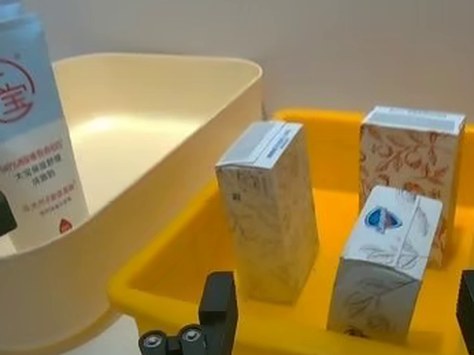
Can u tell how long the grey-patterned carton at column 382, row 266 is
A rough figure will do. About 3 inches.
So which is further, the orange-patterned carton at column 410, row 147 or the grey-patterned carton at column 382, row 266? That's the orange-patterned carton.
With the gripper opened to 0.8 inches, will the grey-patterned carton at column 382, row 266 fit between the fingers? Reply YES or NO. NO.
